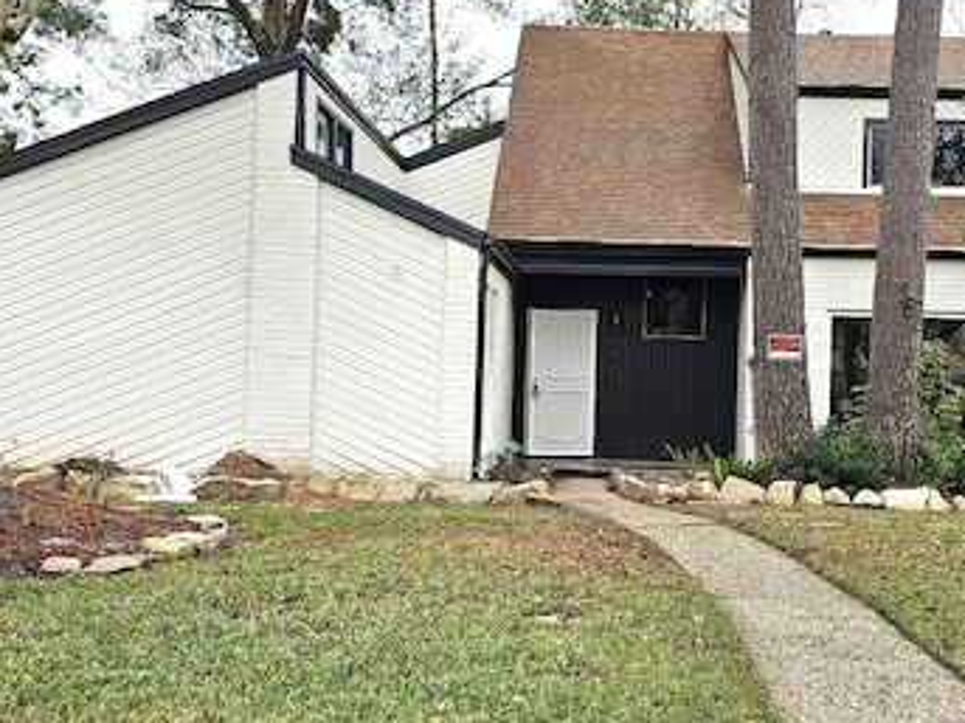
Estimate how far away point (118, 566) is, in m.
6.531
